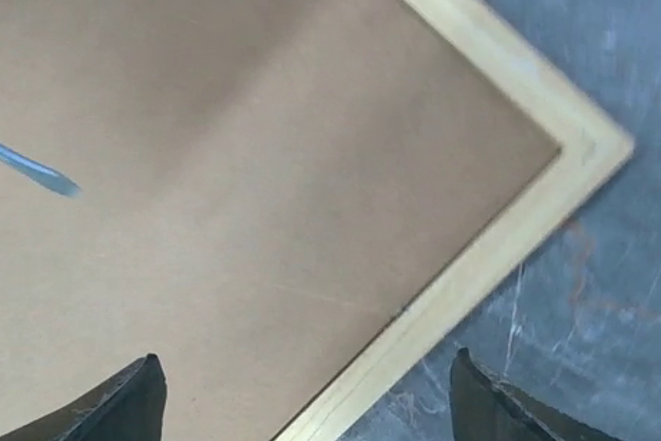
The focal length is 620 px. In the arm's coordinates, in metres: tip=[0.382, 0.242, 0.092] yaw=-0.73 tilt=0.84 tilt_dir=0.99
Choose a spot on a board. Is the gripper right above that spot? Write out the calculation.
Board: pixel (318, 136)
Where the gripper would land: (342, 335)
Gap right in the image ≈ -0.008 m
Gap up in the image ≈ 0.071 m
Image right, in the arm's axes = (cos(yaw), sin(yaw)) = (cos(-0.73), sin(-0.73)) = (0.745, -0.667)
Image up, in the arm's axes = (-sin(yaw), cos(yaw)) = (0.667, 0.745)
Move = gap right * image right + gap up * image up = -0.008 * (0.745, -0.667) + 0.071 * (0.667, 0.745) = (0.041, 0.058) m
Goal = tip + move = (0.382, 0.242) + (0.041, 0.058) = (0.423, 0.300) m
Distance to move = sqrt(0.041^2 + 0.058^2) = 0.071 m
Lined up (within 0.02 m)? 0.071 >= 0.02, so no
